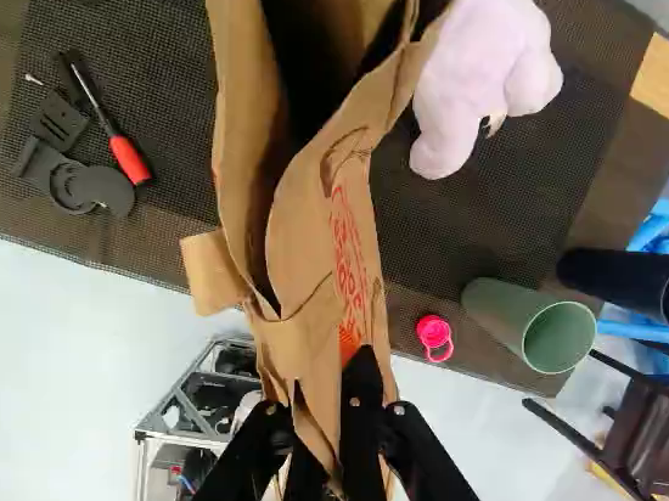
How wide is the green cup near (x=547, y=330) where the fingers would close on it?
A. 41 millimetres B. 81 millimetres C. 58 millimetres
B.
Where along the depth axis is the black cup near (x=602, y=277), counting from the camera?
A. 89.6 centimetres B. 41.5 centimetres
B.
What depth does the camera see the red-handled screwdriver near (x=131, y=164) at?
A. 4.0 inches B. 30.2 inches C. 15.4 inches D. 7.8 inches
C.
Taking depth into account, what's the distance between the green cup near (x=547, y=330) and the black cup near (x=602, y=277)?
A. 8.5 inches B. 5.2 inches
B.
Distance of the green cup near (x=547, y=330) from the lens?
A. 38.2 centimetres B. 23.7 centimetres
A.
